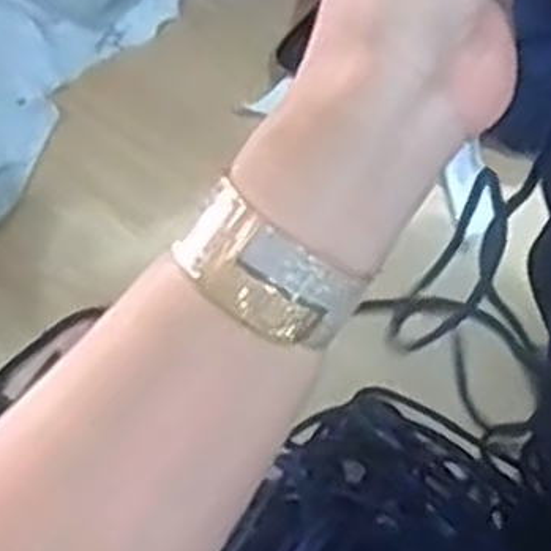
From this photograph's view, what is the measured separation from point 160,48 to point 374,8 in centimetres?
42.3

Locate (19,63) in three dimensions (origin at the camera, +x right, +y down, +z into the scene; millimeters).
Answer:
(-138, -115, 657)

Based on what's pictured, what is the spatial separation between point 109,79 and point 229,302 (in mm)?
404

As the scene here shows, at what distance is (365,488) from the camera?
1.794 feet

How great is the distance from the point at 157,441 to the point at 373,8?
0.407 feet

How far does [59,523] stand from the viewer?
311 mm

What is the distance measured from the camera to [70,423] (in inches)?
12.37

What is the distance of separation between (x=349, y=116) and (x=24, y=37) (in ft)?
1.348

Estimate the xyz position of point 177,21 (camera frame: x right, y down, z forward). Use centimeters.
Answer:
(-5.6, -14.7, 68.8)

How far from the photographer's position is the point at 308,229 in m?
0.304

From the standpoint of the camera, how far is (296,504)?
0.534m

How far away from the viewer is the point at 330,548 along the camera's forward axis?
1.566 feet

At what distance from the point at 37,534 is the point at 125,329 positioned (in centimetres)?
5.9

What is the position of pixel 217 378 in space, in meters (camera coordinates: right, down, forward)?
(-0.015, 0.027, 0.306)

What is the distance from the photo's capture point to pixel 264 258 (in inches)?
11.83

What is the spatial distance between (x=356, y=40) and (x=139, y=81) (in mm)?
417

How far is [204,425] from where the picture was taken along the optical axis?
30.9 cm

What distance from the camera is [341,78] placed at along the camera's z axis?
28.5 cm
